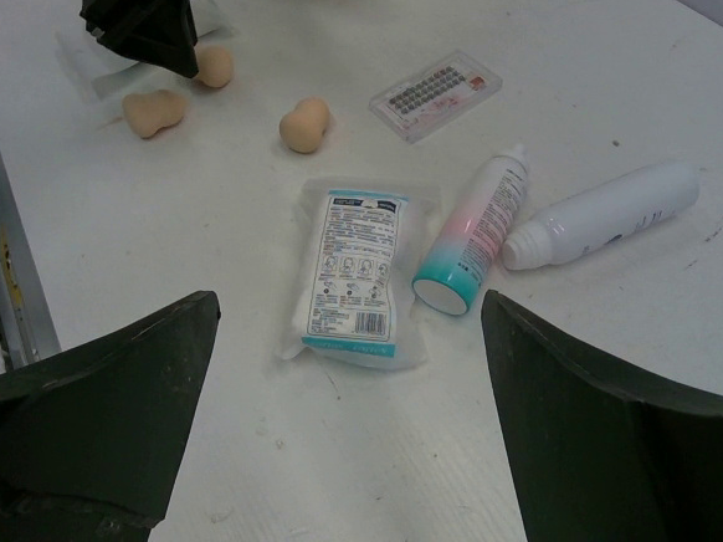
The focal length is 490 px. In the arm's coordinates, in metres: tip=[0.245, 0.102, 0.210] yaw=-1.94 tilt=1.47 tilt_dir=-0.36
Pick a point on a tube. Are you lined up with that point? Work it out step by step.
Tube: pixel (452, 271)
Where the gripper would land if lowered vertically: (364, 443)
Error right in the picture ≈ 0.059 m
Error up in the picture ≈ 0.101 m
Picture right, in the arm's axes = (cos(yaw), sin(yaw)) = (cos(-1.94), sin(-1.94)) = (-0.361, -0.933)
Picture up, in the arm's axes = (-sin(yaw), cos(yaw)) = (0.933, -0.361)
Move = error right × picture right + error up × picture up = 0.059 × (-0.361, -0.933) + 0.101 × (0.933, -0.361) = (0.073, -0.092) m
Goal = tip + move = (0.245, 0.102) + (0.073, -0.092) = (0.318, 0.010) m
Distance to move = √(0.073² + (-0.092)²) = 0.117 m
Lined up (within 0.02 m)? 0.117 ≥ 0.02, so no
